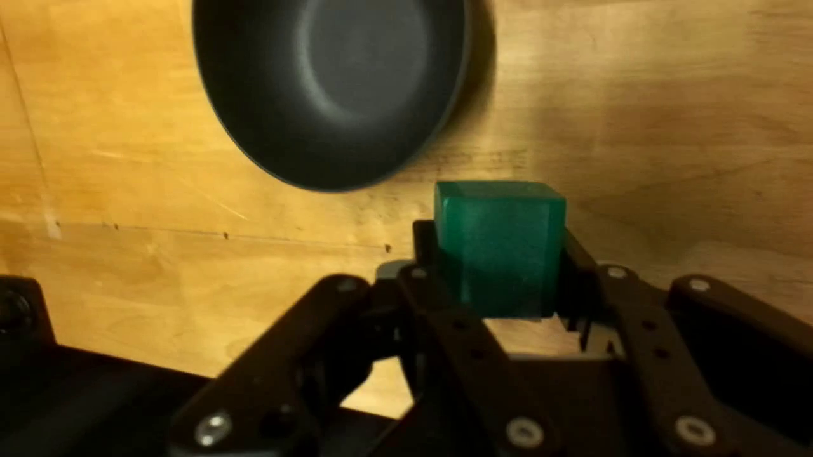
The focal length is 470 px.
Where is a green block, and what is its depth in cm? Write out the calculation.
Pixel: (500, 244)
Endpoints: (437, 248), (561, 250)
Span in the image = sqrt((561 - 437)^2 + (250 - 248)^2) = 124 px
Actual span: about 3.8 cm
Distance = focal length * actual span / span in the image = 470 * 3.8 / 124 = 14.4 cm
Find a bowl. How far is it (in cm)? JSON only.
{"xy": [342, 153], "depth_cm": 32.8}
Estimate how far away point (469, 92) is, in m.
0.303
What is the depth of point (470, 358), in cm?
8.6
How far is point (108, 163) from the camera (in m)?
0.444
